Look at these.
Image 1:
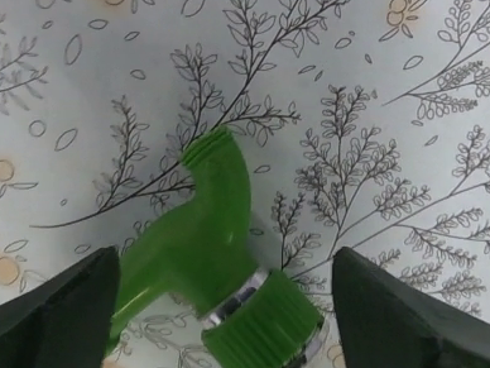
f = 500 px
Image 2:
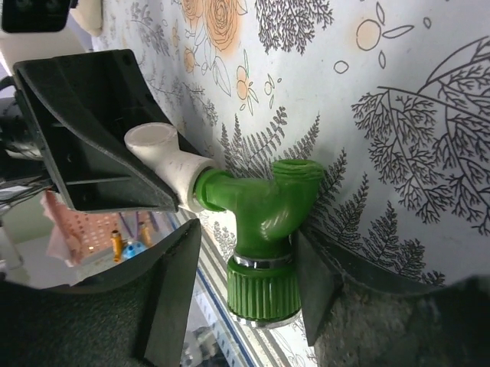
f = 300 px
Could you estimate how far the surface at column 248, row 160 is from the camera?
6.9 inches
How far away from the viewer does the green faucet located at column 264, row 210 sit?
5.1 inches
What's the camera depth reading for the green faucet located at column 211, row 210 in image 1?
6.3 inches
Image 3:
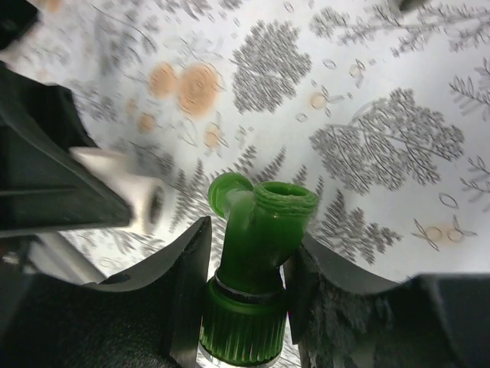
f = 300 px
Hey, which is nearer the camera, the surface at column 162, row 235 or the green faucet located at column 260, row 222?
the green faucet located at column 260, row 222
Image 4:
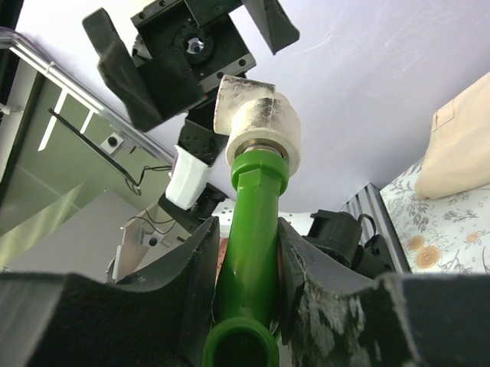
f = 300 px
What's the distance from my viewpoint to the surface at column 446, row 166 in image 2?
3.3 inches
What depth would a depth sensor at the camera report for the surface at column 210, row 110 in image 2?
8.0 inches
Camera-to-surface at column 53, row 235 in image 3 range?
12.4 inches
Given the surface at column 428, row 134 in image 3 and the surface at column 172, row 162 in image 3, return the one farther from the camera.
the surface at column 172, row 162 in image 3
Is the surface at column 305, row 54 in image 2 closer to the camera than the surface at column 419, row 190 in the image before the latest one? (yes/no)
yes
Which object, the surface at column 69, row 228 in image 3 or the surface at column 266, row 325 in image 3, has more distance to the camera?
the surface at column 69, row 228 in image 3
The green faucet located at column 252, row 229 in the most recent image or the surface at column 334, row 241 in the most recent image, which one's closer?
the green faucet located at column 252, row 229 in the most recent image
